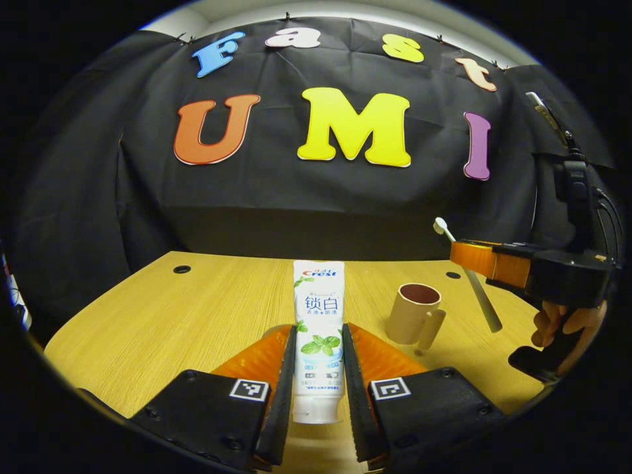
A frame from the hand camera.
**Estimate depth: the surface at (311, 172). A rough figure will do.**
579 mm

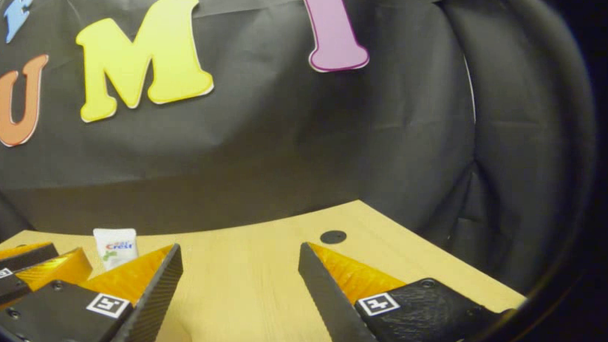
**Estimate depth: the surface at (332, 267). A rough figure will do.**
125 mm

